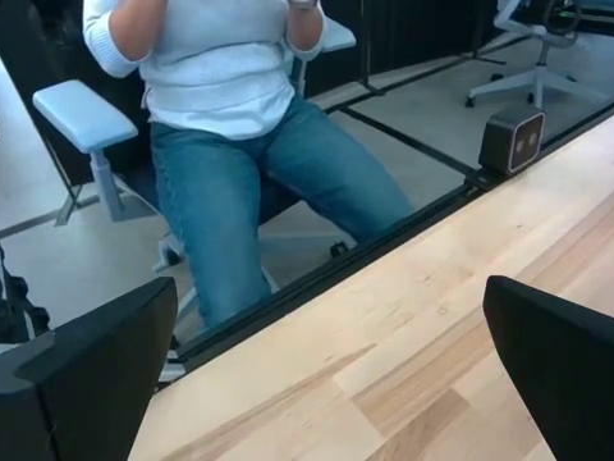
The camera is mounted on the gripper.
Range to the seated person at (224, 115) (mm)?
It's roughly 663 mm from the lens.
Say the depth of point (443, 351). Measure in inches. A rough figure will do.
Around 9 in.
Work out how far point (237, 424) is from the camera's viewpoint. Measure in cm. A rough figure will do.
That's 22 cm.
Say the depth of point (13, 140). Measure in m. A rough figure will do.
It's 2.08 m away.
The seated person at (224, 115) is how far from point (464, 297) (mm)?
The distance is about 512 mm.
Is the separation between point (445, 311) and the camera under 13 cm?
no
